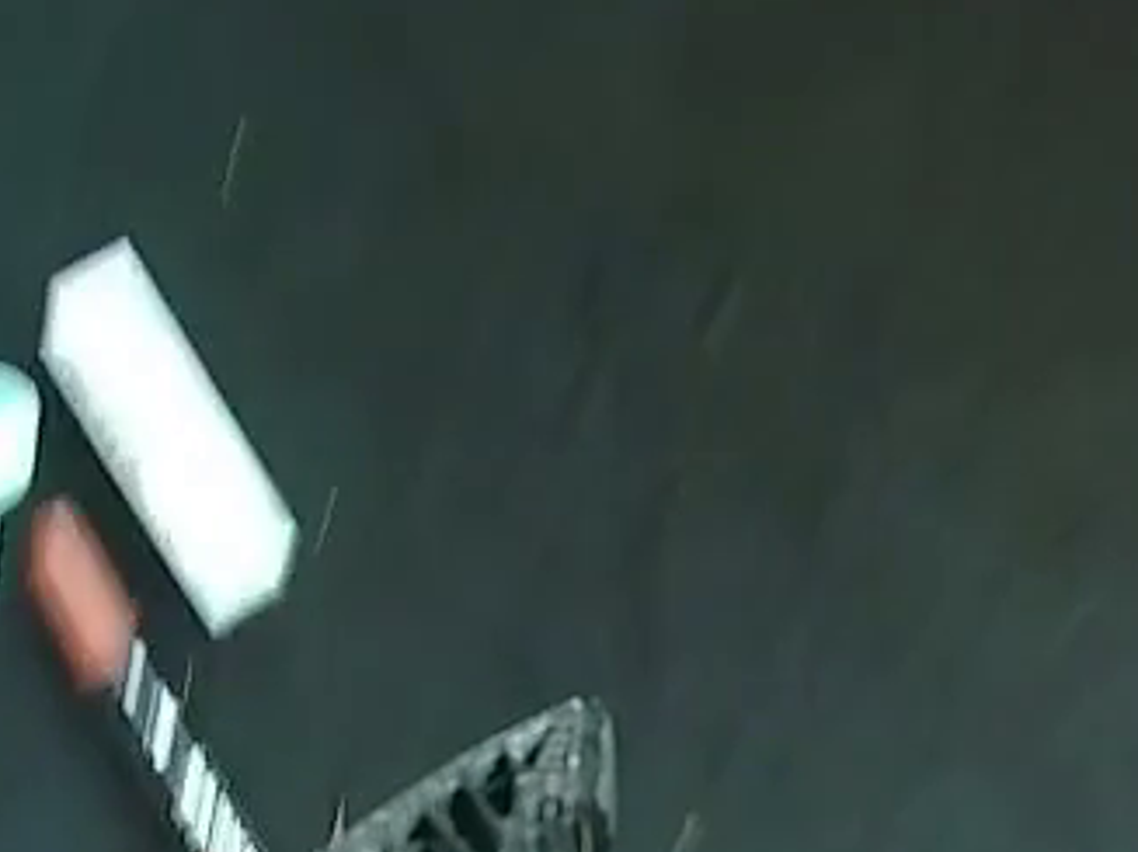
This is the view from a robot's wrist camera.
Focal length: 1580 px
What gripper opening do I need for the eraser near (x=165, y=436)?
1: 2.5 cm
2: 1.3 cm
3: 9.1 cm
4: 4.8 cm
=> 1
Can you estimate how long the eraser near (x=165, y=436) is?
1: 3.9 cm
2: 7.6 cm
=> 2
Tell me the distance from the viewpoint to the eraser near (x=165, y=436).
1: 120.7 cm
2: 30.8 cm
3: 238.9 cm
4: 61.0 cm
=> 2
